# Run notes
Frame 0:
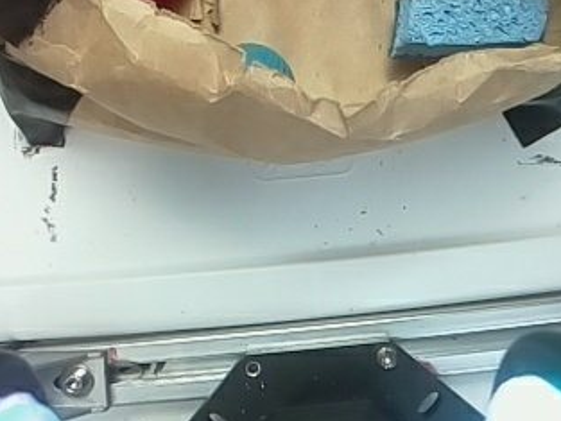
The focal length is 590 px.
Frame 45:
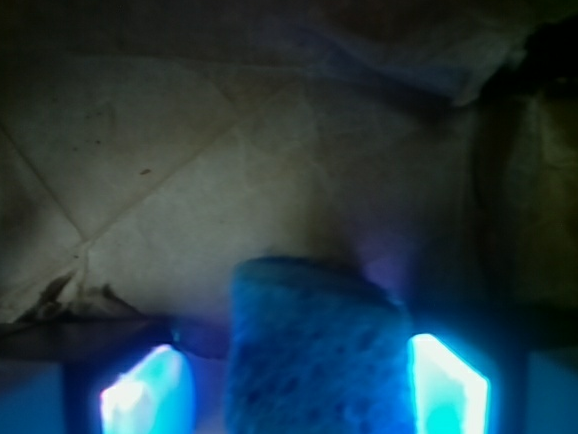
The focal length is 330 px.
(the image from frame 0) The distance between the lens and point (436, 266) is 11.2 inches.
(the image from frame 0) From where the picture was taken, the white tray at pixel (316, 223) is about 11.2 inches away.
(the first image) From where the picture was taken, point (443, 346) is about 11.3 inches away.
